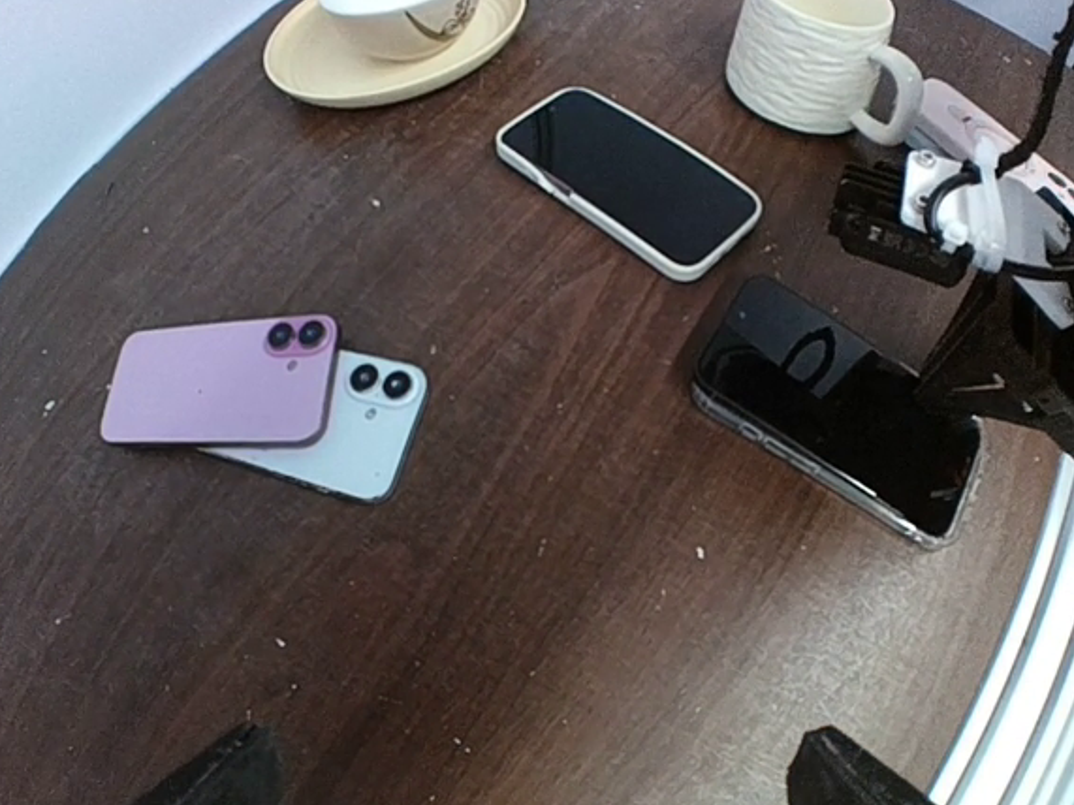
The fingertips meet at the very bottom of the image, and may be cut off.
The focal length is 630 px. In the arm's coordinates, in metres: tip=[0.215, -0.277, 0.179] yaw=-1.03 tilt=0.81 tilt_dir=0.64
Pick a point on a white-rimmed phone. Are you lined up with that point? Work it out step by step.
White-rimmed phone: at (627, 177)
Spot straight below the gripper: (578, 722)
Gap right in the picture ≈ 0.033 m
Gap up in the picture ≈ 0.275 m
Picture right, in the arm's axes = (cos(yaw), sin(yaw)) = (cos(-1.03), sin(-1.03)) = (0.515, -0.857)
Picture up, in the arm's axes = (-sin(yaw), cos(yaw)) = (0.857, 0.515)
Move = gap right × picture right + gap up × picture up = 0.033 × (0.515, -0.857) + 0.275 × (0.857, 0.515) = (0.253, 0.113) m
Goal = tip + move = (0.215, -0.277) + (0.253, 0.113) = (0.468, -0.164) m
Distance to move = √(0.253² + 0.113²) = 0.277 m
Lined up (within 0.02 m)? 0.277 ≥ 0.02, so no
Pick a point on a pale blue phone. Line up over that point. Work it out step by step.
Pale blue phone: at (356, 426)
Spot straight below the gripper: (578, 722)
Gap right in the picture ≈ -0.103 m
Gap up in the picture ≈ 0.133 m
Picture right, in the arm's axes = (cos(yaw), sin(yaw)) = (cos(-1.03), sin(-1.03)) = (0.515, -0.857)
Picture up, in the arm's axes = (-sin(yaw), cos(yaw)) = (0.857, 0.515)
Move = gap right × picture right + gap up × picture up = -0.103 × (0.515, -0.857) + 0.133 × (0.857, 0.515) = (0.061, 0.157) m
Goal = tip + move = (0.215, -0.277) + (0.061, 0.157) = (0.276, -0.120) m
Distance to move = √(0.061² + 0.157²) = 0.168 m
Lined up before the move (within 0.02 m)? 0.168 ≥ 0.02, so no
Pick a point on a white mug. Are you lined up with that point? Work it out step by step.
White mug: at (811, 49)
Spot straight below the gripper: (578, 722)
Gap right in the picture ≈ 0.145 m
Gap up in the picture ≈ 0.331 m
Picture right, in the arm's axes = (cos(yaw), sin(yaw)) = (cos(-1.03), sin(-1.03)) = (0.515, -0.857)
Picture up, in the arm's axes = (-sin(yaw), cos(yaw)) = (0.857, 0.515)
Move = gap right × picture right + gap up × picture up = 0.145 × (0.515, -0.857) + 0.331 × (0.857, 0.515) = (0.358, 0.046) m
Goal = tip + move = (0.215, -0.277) + (0.358, 0.046) = (0.573, -0.231) m
Distance to move = √(0.358² + 0.046²) = 0.361 m
Lined up (within 0.02 m)? 0.361 ≥ 0.02, so no
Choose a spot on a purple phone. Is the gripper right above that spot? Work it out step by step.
Purple phone: at (213, 378)
Spot straight below the gripper: (578, 722)
Gap right in the picture ≈ -0.187 m
Gap up in the picture ≈ 0.159 m
Picture right, in the arm's axes = (cos(yaw), sin(yaw)) = (cos(-1.03), sin(-1.03)) = (0.515, -0.857)
Picture up, in the arm's axes = (-sin(yaw), cos(yaw)) = (0.857, 0.515)
Move = gap right × picture right + gap up × picture up = -0.187 × (0.515, -0.857) + 0.159 × (0.857, 0.515) = (0.040, 0.242) m
Goal = tip + move = (0.215, -0.277) + (0.040, 0.242) = (0.255, -0.035) m
Distance to move = √(0.040² + 0.242²) = 0.245 m
Lined up (within 0.02 m)? 0.245 ≥ 0.02, so no
